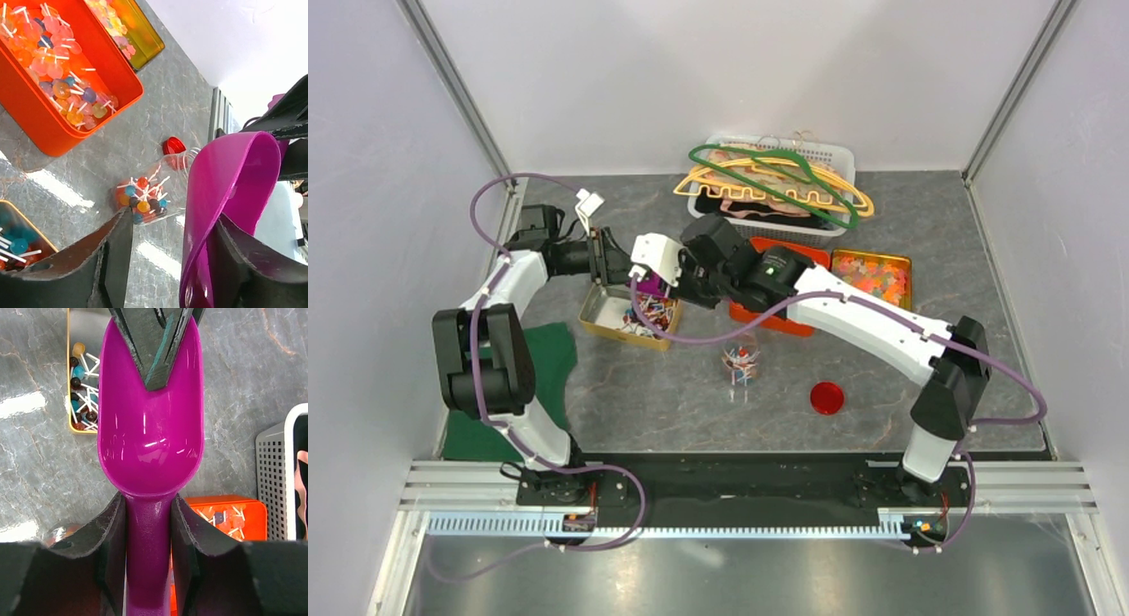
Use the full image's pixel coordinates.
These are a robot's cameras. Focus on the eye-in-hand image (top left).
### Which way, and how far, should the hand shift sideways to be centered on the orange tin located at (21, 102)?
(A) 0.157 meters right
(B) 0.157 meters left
B

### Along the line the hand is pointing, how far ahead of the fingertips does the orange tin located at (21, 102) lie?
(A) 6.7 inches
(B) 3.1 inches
A

